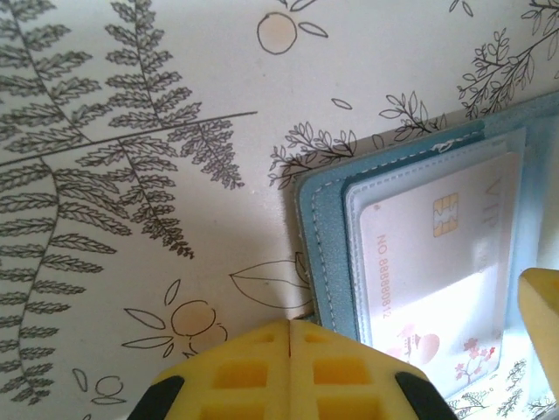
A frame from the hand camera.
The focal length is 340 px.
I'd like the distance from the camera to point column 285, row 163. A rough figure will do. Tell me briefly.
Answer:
8 cm, roughly.
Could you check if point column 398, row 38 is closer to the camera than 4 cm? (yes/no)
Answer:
No
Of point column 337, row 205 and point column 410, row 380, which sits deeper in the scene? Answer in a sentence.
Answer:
Point column 337, row 205 is more distant.
